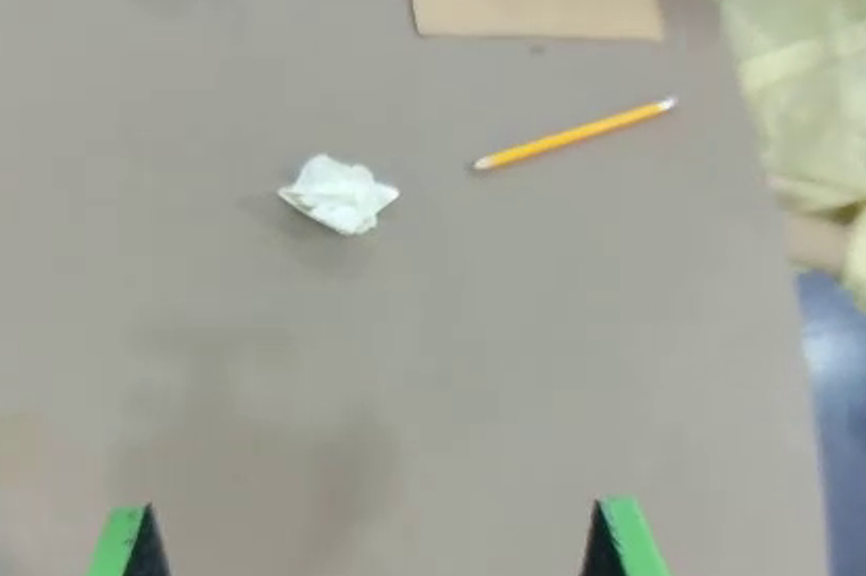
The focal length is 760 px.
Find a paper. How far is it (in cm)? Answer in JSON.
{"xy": [337, 195], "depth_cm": 46.1}
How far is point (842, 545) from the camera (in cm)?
160.7
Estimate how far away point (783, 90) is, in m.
0.661
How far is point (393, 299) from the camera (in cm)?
47.3
